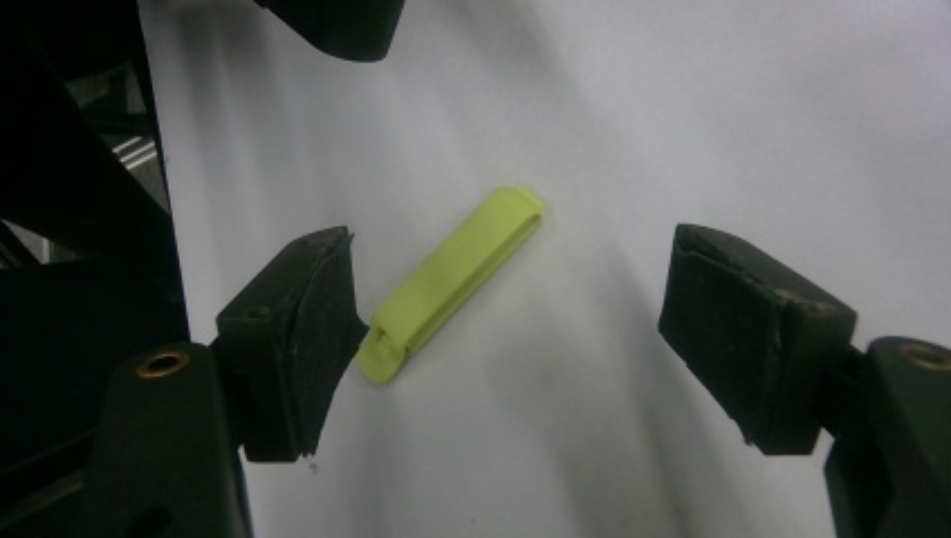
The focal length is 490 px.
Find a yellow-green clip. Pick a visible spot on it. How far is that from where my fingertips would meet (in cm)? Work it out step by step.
Where the fingertips would meet: at (513, 297), depth ≈ 11.2 cm
Yellow-green clip: at (449, 281), depth ≈ 12.8 cm
Forward = object depth - fingertip depth = 12.8 - 11.2 = 1.6 cm
Right of the fingertips ≈ -1.5 cm
Down from the fingertips ≈ -0.3 cm
Straight-line distance = √(forward² + right² + down²) = √(1.6² + (-1.5)² + (-0.3)²) = 2.2 cm
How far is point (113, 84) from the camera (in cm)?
120.0
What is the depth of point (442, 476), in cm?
12.4
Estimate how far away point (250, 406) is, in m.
0.070
